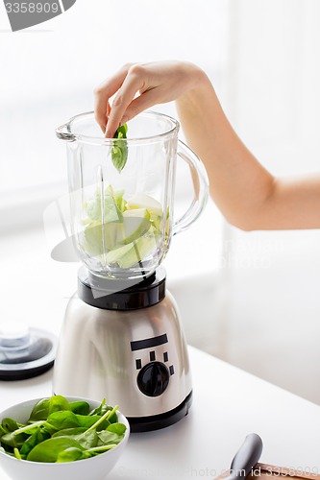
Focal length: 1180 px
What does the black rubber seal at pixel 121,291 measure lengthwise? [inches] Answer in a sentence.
From one end to the other, the black rubber seal at pixel 121,291 is roughly 4.1in.

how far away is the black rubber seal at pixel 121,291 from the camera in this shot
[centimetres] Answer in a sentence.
The camera sees the black rubber seal at pixel 121,291 at a depth of 140.6cm.

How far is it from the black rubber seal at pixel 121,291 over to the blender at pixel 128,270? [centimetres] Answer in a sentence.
The distance separating the black rubber seal at pixel 121,291 and the blender at pixel 128,270 is roughly 3.3cm.

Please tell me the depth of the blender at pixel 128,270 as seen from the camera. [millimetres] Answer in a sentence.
The depth of the blender at pixel 128,270 is 1426mm.

